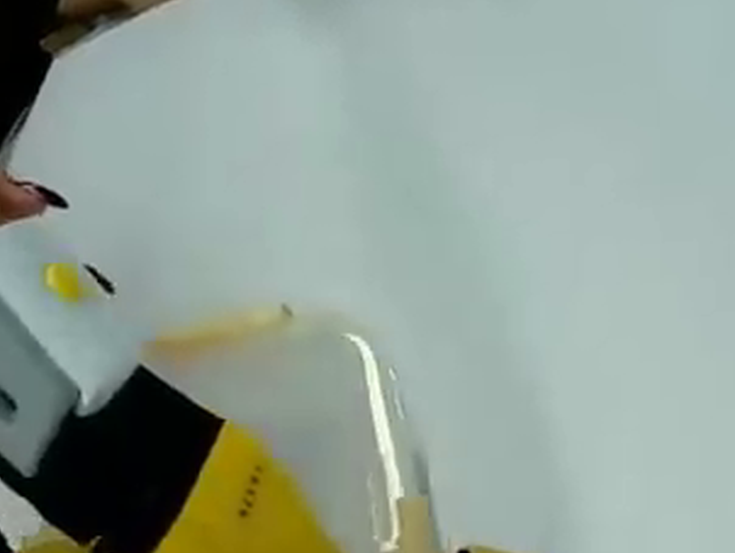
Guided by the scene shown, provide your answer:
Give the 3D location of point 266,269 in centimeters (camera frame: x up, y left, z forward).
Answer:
(0.4, 4.8, 24.3)

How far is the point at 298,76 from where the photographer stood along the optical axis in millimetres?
331

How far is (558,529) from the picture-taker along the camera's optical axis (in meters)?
0.158

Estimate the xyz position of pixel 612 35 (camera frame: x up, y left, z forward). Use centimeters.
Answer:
(16.8, -17.8, 30.4)

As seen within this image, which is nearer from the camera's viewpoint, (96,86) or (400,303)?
(400,303)

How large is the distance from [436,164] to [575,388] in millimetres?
133

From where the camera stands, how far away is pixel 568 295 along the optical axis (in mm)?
207

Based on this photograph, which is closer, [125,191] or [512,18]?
[125,191]

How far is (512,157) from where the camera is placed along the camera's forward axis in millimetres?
256

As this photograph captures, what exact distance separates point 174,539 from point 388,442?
12.8cm

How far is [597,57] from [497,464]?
10.30 inches

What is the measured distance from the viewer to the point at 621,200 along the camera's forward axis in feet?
0.749

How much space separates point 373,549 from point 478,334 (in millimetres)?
93

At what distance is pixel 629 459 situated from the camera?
0.166m

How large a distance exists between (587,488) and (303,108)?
0.261 metres

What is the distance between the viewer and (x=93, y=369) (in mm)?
63

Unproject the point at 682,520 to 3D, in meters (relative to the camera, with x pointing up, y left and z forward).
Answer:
(-0.085, -0.121, 0.148)

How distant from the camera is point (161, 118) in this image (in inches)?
13.48

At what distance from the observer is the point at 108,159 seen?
1.083 feet

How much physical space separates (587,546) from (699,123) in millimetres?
238

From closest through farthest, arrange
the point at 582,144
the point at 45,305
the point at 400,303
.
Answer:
the point at 45,305, the point at 400,303, the point at 582,144

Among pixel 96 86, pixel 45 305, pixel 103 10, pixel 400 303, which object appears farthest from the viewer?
pixel 103 10
